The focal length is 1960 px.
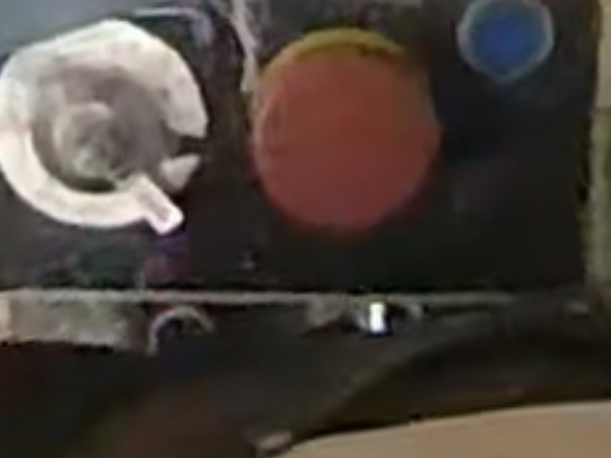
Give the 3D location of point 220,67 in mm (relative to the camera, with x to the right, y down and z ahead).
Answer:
(-27, -51, 619)

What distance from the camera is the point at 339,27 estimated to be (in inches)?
24.44

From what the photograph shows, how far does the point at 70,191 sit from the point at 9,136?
0.027 m

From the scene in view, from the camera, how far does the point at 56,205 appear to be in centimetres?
63.0

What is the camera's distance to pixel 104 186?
610 millimetres

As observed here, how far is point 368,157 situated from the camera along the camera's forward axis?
598 millimetres

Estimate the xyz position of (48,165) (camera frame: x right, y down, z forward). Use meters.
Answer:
(-0.081, -0.020, 0.616)

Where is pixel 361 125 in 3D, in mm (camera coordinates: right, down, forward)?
(17, -31, 595)

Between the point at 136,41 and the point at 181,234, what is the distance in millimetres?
64

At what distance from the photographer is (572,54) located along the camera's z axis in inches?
24.57

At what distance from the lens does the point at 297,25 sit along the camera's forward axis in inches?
24.51

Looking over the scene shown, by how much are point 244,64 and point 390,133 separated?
56 mm

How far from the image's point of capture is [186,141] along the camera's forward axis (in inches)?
24.40

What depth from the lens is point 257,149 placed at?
0.602 metres

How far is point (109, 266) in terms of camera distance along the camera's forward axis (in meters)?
0.637
